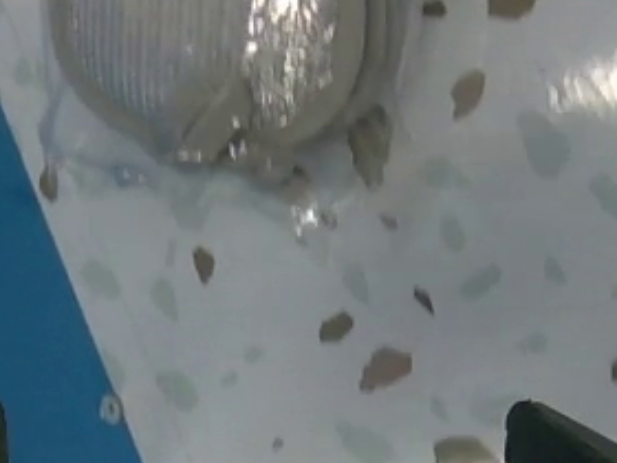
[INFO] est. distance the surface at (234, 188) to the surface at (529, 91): 0.10 m
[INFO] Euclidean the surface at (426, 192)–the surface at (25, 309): 0.14 m
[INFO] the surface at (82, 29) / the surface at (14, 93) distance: 0.10 m
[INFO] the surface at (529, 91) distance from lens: 0.25 m
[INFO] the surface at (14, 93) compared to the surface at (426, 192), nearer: the surface at (426, 192)
